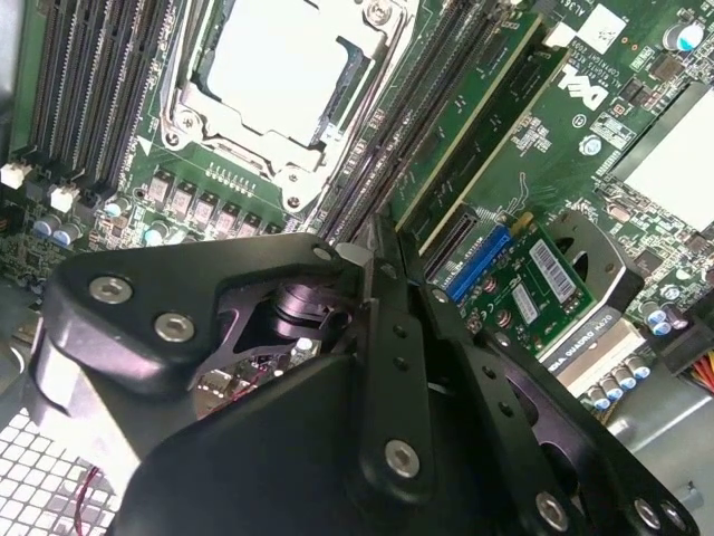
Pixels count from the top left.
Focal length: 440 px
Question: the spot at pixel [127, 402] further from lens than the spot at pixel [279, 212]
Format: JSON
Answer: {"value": false}

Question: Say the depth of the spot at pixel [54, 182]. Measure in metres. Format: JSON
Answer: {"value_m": 0.183}

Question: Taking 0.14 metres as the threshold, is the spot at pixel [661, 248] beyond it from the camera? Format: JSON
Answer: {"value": true}

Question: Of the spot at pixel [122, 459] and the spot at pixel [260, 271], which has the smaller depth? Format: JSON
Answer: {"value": "spot at pixel [122, 459]"}

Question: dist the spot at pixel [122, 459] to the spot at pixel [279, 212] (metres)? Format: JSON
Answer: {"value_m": 0.145}

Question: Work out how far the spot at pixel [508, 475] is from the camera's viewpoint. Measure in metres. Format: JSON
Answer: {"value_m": 0.070}

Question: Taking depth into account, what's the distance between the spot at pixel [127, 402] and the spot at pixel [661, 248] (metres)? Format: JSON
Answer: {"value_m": 0.220}

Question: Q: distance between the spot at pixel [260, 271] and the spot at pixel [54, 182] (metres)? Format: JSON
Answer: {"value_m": 0.141}

